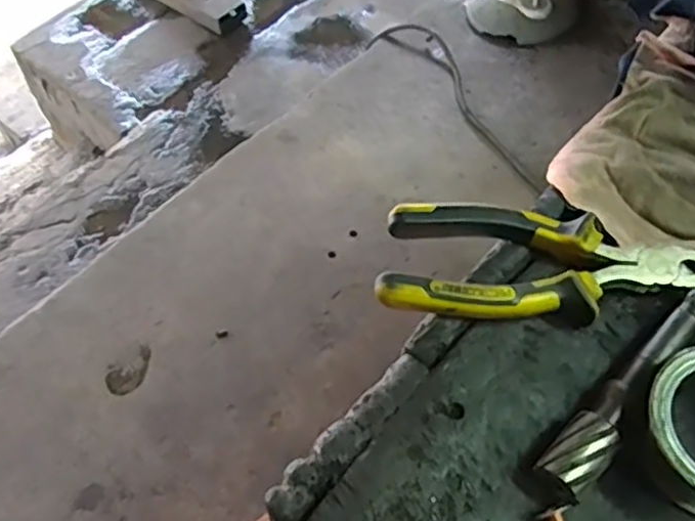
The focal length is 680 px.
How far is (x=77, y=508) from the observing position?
45.56 inches

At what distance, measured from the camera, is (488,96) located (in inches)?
67.59

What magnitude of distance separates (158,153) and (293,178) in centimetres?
71.8

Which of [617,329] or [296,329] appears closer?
[617,329]

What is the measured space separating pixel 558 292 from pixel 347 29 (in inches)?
87.01

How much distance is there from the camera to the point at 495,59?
1.81 metres

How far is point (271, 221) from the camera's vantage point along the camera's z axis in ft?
4.82

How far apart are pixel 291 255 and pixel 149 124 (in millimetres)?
955

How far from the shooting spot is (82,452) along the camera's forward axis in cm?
123.0

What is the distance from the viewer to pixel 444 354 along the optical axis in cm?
33.0

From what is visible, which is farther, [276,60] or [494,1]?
[276,60]

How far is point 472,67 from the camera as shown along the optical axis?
1790 millimetres

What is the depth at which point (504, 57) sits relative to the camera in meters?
1.81

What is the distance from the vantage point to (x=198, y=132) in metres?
2.10

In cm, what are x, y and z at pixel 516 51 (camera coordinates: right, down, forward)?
(46.2, -57.3, 184.0)

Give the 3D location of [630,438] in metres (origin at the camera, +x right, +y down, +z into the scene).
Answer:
(0.123, 0.077, 0.307)

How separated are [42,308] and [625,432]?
1.34m

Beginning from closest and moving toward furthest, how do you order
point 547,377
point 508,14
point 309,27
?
point 547,377
point 508,14
point 309,27

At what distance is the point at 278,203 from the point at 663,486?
123.5cm

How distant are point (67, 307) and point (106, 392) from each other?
225mm

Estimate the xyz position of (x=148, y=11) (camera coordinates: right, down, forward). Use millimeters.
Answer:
(-751, -940, 2492)

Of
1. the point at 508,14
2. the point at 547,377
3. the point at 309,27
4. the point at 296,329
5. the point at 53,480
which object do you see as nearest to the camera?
the point at 547,377

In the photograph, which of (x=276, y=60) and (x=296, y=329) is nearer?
(x=296, y=329)
